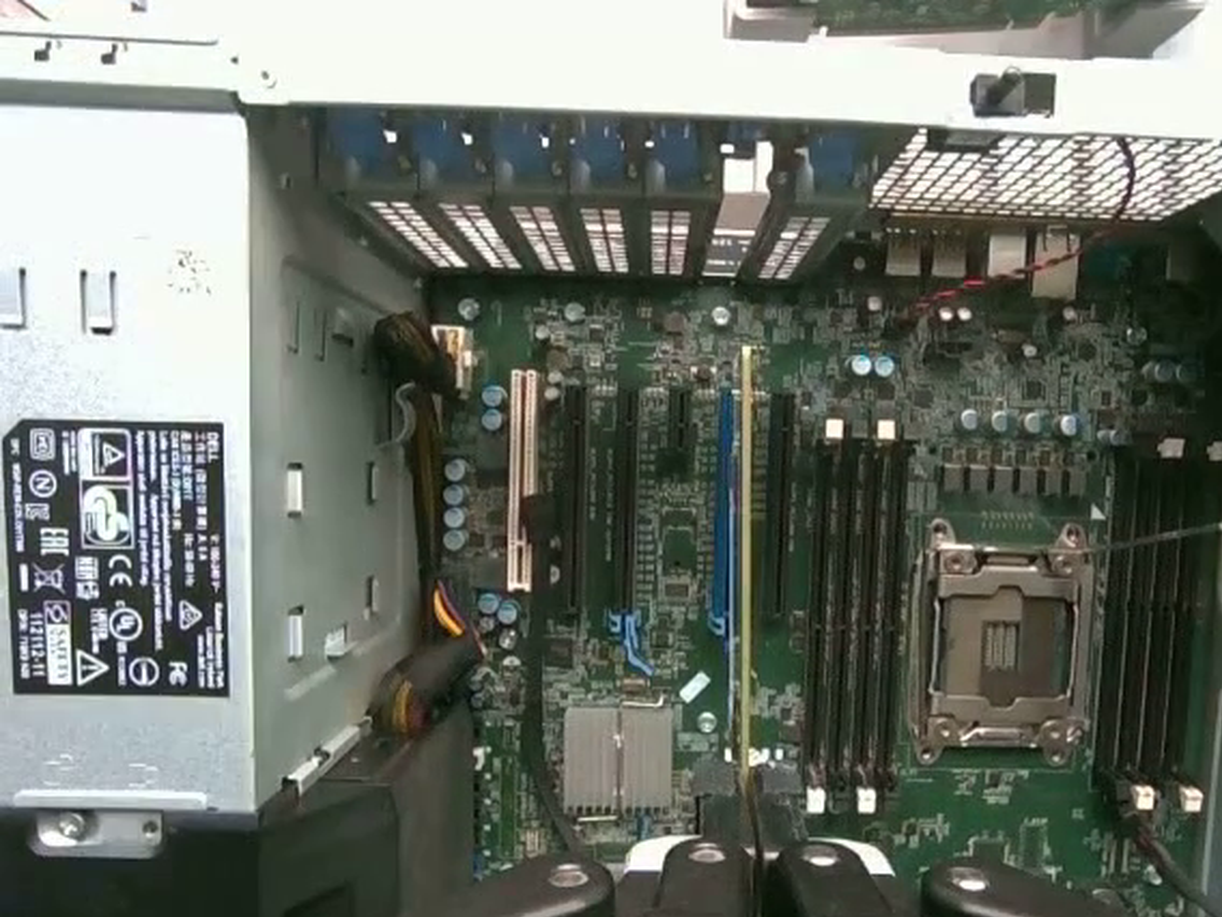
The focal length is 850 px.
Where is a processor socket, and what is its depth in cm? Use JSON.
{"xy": [1001, 614], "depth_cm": 35.0}
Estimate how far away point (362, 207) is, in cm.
24.3
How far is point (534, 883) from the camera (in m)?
0.098
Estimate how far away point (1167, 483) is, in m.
0.349
